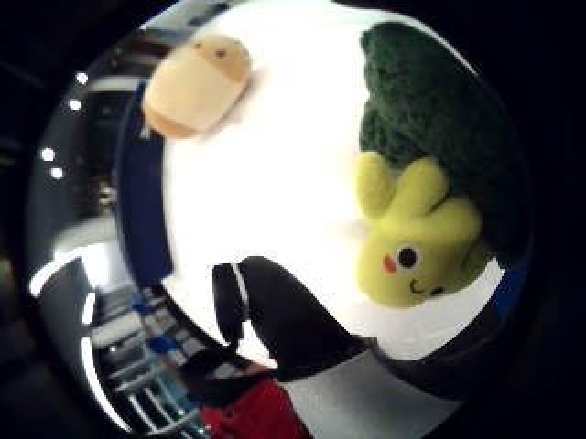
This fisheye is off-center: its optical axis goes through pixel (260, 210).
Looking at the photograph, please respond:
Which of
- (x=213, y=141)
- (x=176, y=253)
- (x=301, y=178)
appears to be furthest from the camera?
(x=176, y=253)

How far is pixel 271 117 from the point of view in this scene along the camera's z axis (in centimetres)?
12.1

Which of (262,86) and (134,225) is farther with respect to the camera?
(134,225)

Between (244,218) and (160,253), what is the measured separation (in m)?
0.235

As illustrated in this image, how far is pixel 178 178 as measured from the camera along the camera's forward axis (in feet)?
0.708

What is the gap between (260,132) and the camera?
0.129 m

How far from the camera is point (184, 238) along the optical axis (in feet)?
0.763

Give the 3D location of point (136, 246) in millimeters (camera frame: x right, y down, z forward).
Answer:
(-238, 69, 211)

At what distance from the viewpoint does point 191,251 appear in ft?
0.741

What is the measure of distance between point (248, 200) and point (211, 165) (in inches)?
2.78

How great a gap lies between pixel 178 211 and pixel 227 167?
0.456 feet

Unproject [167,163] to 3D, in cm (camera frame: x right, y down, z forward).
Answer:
(-17.8, -9.0, 23.4)

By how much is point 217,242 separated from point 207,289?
0.368 feet

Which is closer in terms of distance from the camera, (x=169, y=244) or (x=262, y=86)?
(x=262, y=86)

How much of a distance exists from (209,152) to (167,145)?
5.57 inches

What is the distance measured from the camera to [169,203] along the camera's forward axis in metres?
0.245

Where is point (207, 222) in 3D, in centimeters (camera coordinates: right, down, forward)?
(-7.3, 1.6, 18.9)

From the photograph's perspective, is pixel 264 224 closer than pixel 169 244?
Yes

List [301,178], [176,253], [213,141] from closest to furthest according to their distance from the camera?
[301,178] < [213,141] < [176,253]

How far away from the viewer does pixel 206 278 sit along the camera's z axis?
0.219 metres

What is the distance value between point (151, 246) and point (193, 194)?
0.526 feet

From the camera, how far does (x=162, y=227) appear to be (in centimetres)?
26.0

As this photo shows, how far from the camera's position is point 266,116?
123mm
